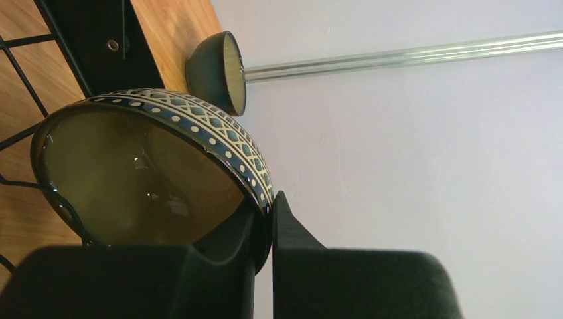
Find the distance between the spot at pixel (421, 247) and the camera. 22.0 inches
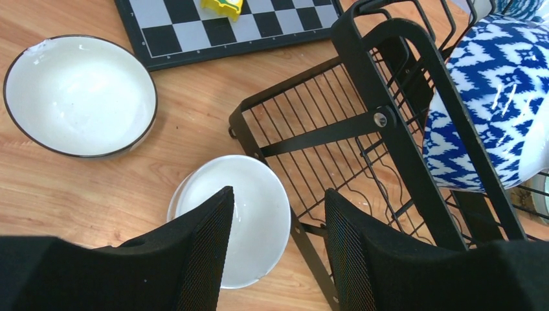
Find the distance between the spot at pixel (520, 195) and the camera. 20.4 inches
